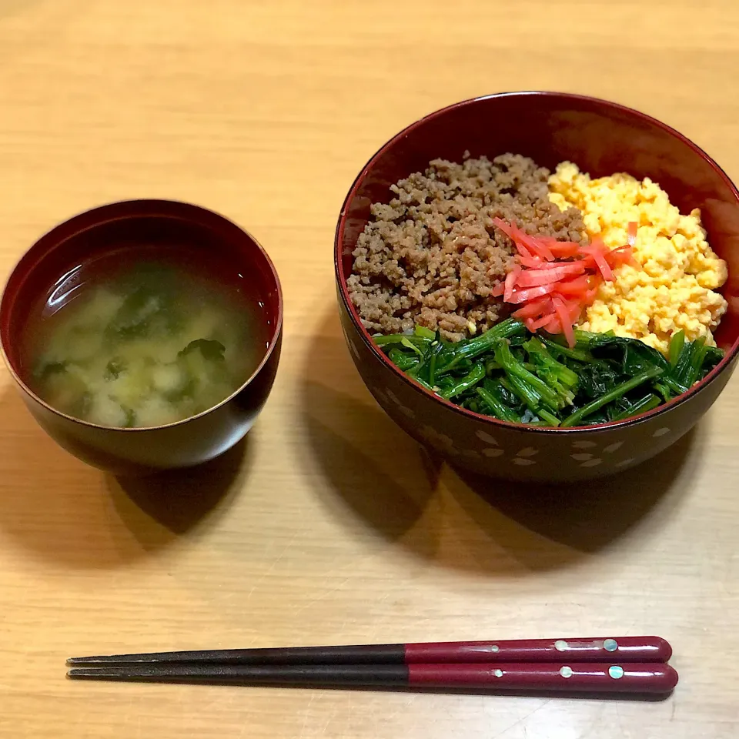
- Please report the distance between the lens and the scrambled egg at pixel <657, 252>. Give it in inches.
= 18.3
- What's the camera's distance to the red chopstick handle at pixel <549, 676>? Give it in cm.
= 41.6
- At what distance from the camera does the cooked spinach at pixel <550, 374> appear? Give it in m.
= 0.440
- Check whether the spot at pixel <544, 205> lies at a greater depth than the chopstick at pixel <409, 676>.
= Yes
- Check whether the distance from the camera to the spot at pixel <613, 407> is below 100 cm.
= Yes
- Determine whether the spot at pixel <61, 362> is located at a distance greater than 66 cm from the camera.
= No
